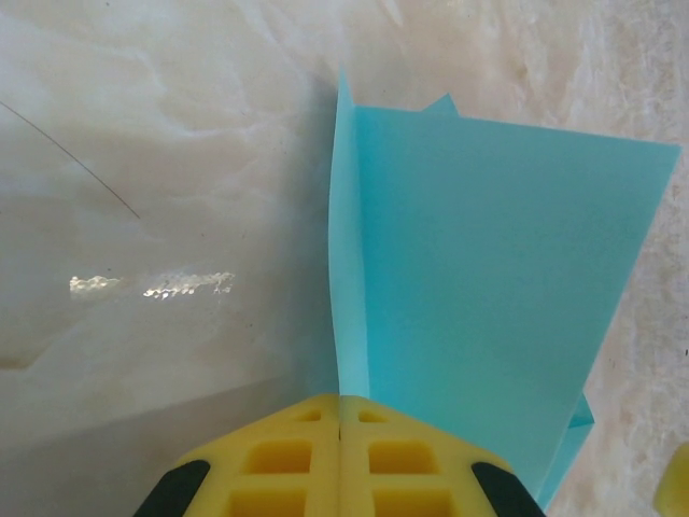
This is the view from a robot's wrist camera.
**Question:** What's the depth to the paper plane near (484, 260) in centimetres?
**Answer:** 9.4

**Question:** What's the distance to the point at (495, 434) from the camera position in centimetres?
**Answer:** 9.5

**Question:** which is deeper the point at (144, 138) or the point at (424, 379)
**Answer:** point at (424, 379)

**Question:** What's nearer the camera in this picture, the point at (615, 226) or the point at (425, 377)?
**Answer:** point at (615, 226)

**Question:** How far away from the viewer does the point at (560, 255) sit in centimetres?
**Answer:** 8.6

